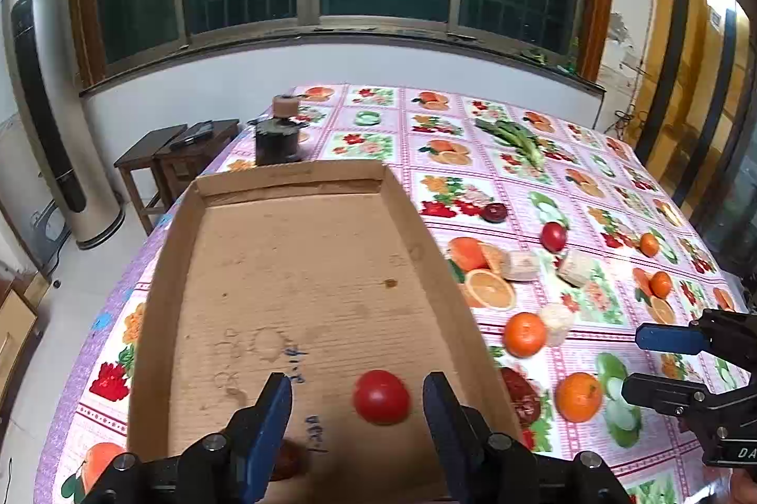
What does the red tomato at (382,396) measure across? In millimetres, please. 33
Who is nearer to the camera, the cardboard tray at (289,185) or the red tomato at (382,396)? red tomato
